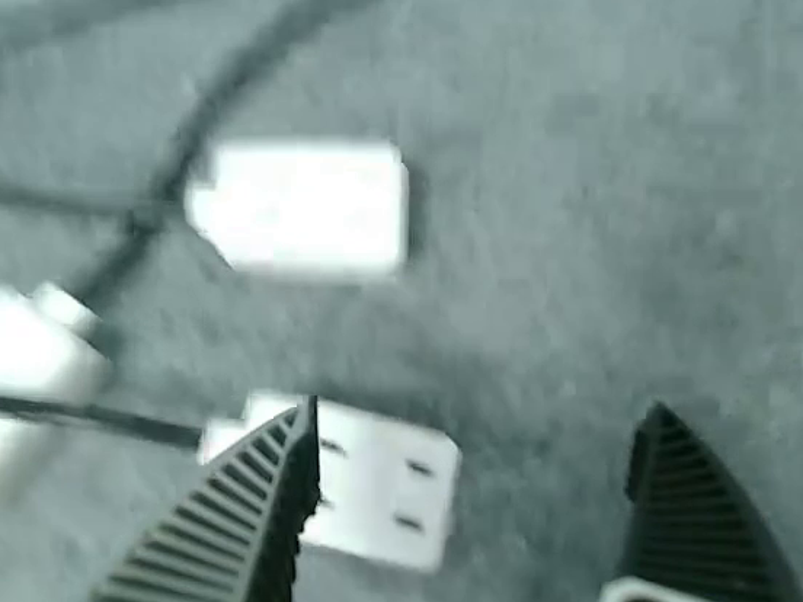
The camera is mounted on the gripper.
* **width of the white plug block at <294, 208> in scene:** 3.5 cm
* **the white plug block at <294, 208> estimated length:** 5.8 cm
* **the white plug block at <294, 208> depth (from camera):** 16.7 cm
